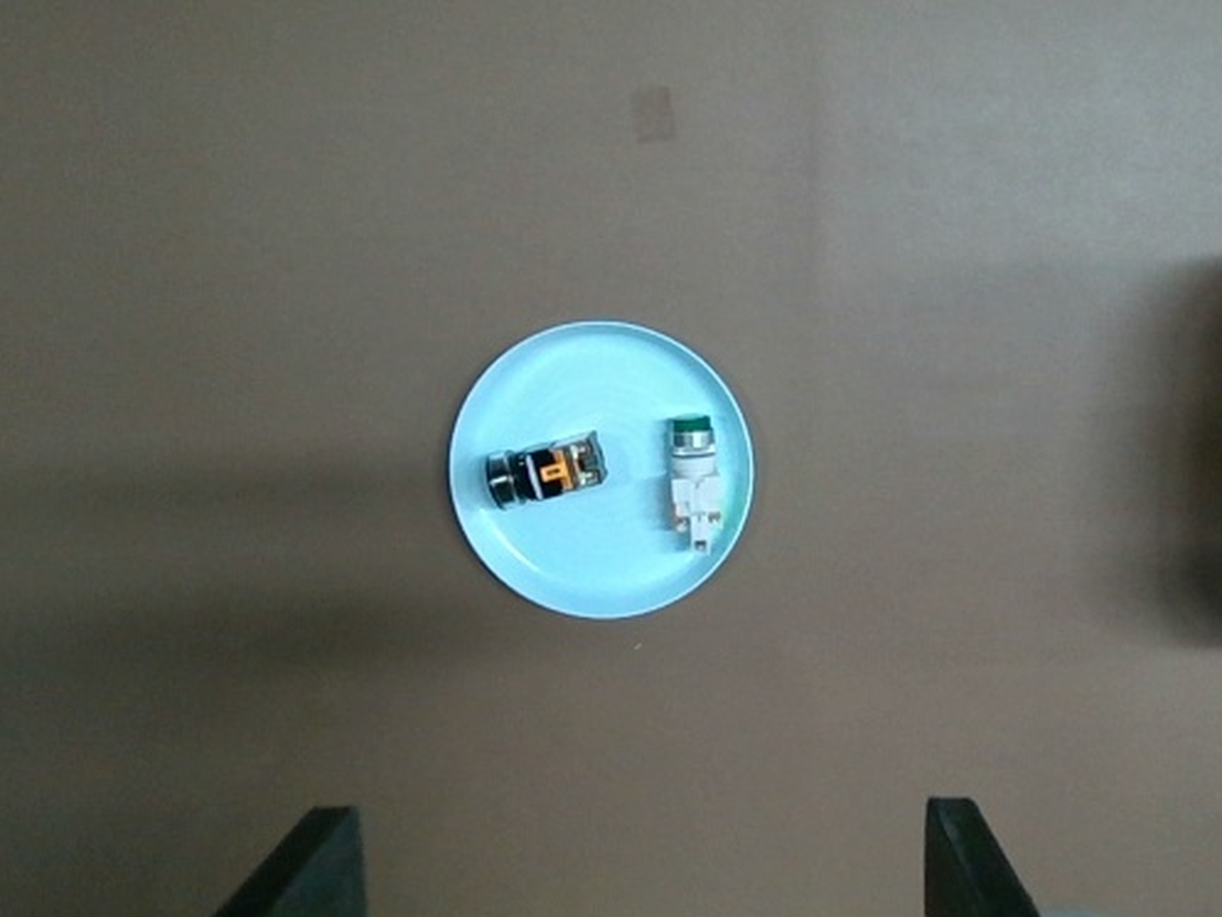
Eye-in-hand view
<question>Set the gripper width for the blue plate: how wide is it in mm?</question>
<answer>The width of the blue plate is 187 mm.</answer>
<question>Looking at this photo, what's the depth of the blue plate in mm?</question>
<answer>The blue plate is at a depth of 607 mm.</answer>
